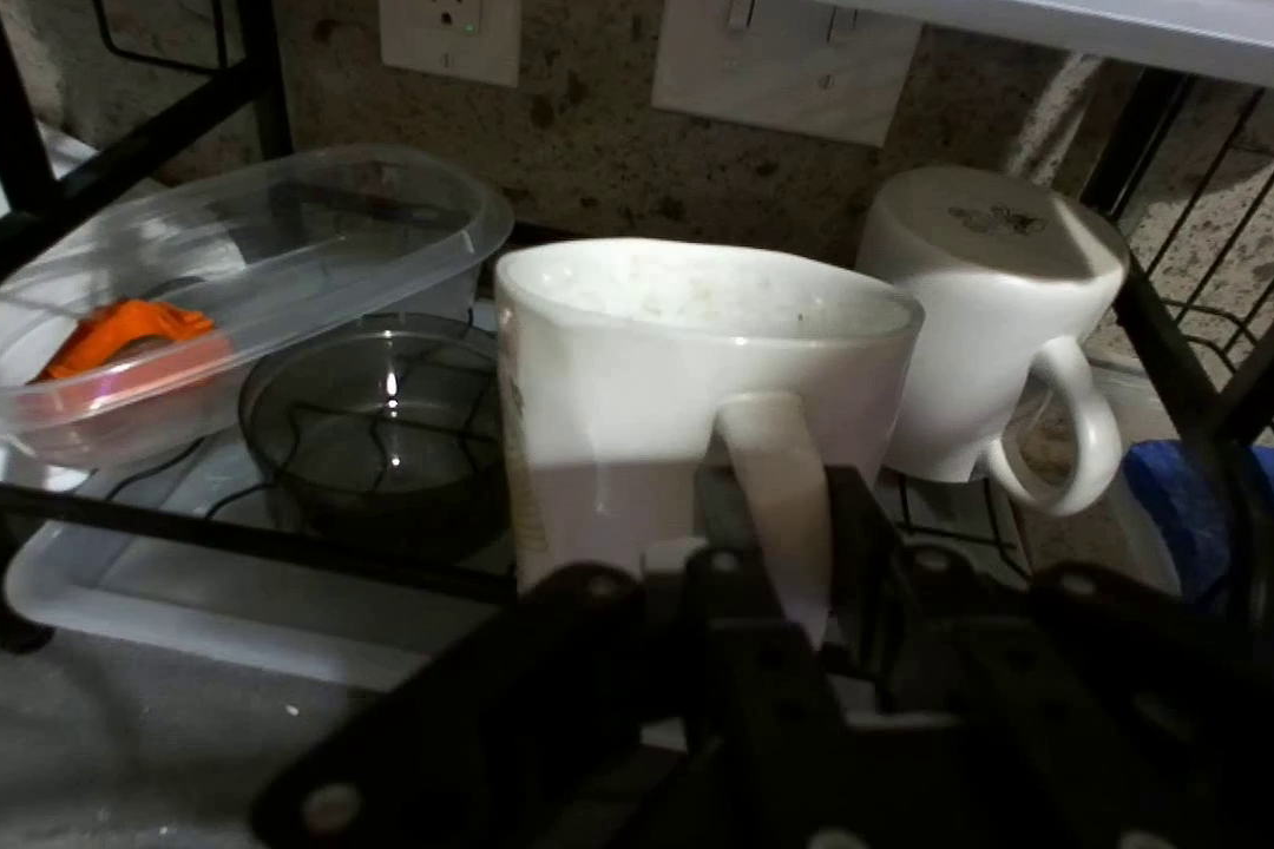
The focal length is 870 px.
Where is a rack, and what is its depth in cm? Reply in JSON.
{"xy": [209, 537], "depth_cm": 27.5}
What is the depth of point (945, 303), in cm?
31.6
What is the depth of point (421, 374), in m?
0.36
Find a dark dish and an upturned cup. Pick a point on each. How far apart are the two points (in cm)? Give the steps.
Dark dish: pixel (388, 465), depth: about 34.6 cm
Upturned cup: pixel (976, 324), depth: about 31.5 cm
Gap across the image: about 22.8 cm
Depth gap = 34.6 - 31.5 = 3.1 cm
Straight-line distance = sqrt(gap across the image^2 + depth gap^2) = sqrt(22.8^2 + 3.1^2) = 23.0 cm
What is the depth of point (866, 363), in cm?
16.9
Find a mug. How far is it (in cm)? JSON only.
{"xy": [612, 426], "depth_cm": 17.2}
